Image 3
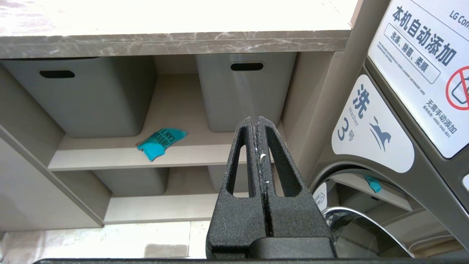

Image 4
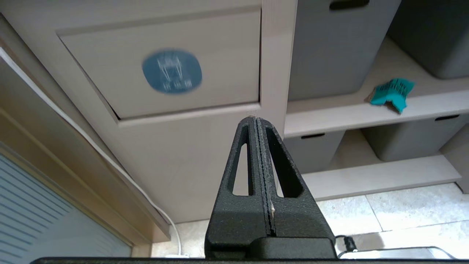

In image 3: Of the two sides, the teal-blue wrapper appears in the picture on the left.
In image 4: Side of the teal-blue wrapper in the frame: right.
